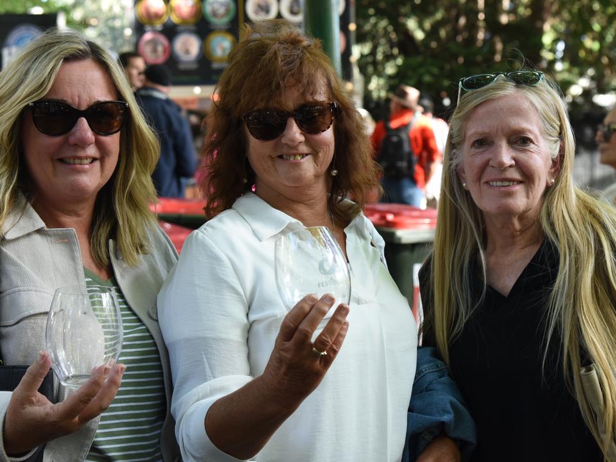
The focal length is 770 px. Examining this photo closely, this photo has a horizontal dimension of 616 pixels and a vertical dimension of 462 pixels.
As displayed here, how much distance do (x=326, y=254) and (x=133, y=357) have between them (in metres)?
0.82

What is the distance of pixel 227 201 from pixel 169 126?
4.15m

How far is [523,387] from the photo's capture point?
220 centimetres

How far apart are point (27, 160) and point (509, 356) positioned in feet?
4.92

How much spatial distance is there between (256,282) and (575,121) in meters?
13.9

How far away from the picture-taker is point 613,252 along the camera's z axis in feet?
7.35

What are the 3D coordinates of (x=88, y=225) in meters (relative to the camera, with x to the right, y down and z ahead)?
(-0.66, -0.02, 2.31)

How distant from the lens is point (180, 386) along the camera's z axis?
1886mm

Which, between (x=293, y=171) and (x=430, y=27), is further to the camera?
(x=430, y=27)

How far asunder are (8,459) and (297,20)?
5262 mm

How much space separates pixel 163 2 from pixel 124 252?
21.2 ft

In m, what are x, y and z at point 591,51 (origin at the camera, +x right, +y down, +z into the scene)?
(5.43, -3.44, 14.78)

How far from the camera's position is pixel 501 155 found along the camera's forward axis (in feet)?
7.65

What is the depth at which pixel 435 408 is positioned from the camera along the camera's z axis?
2178mm

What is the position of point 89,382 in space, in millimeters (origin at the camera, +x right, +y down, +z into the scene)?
(-450, 311, 1570)

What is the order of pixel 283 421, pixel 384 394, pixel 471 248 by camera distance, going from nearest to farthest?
pixel 283 421 → pixel 384 394 → pixel 471 248

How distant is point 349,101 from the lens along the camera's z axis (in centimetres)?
239

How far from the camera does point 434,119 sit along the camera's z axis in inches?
395

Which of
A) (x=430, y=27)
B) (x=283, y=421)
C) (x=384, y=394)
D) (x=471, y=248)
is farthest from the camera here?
(x=430, y=27)

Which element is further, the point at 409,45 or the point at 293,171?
the point at 409,45

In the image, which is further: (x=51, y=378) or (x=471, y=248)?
(x=471, y=248)

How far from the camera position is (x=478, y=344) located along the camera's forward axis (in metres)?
2.33

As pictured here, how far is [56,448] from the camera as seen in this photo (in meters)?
1.90
